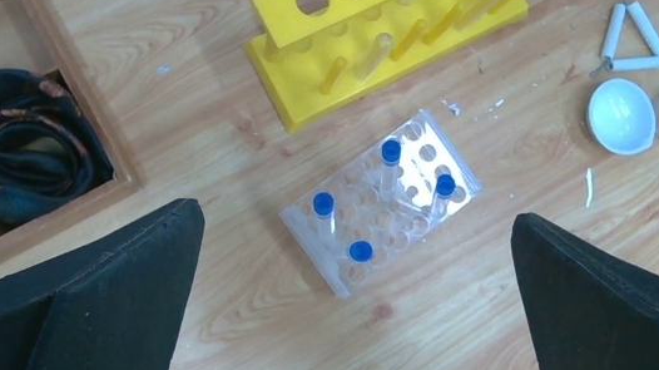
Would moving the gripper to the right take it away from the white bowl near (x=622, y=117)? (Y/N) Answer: N
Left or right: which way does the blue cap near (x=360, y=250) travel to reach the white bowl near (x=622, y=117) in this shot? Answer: right
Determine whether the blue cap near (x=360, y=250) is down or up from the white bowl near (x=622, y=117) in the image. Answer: down
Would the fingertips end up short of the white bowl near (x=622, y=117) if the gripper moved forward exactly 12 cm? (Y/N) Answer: Y
